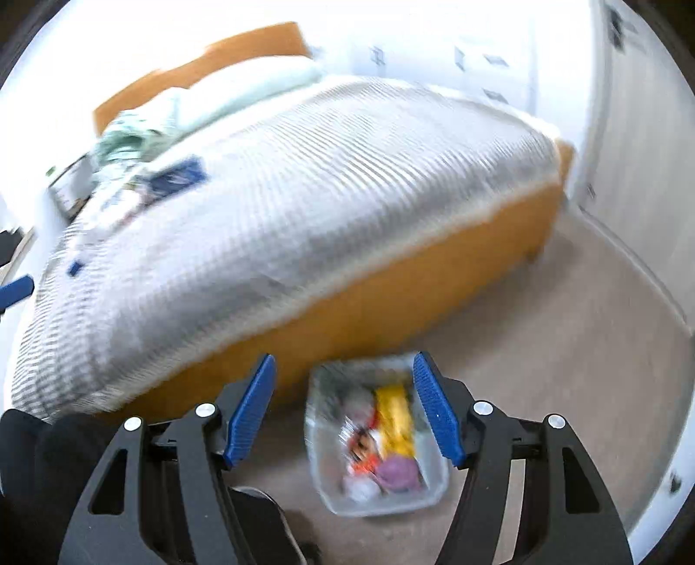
Taking depth into account, pixel (270, 351) and pixel (378, 337) are 0.216m apart.
From the viewpoint of this photo, pixel (160, 401) is 0.320m away.
Ranking pixel (270, 351) and pixel (212, 290) by depth, the farther comes out as pixel (270, 351).
Pixel (320, 243) lies at roughly 0.292m from the camera.
From the viewpoint of this photo, pixel (378, 337) is 0.502m away.
In camera coordinates, pixel (362, 281) has a depth of 0.358m.
The distance between the lens and pixel (529, 216) is 0.498m.
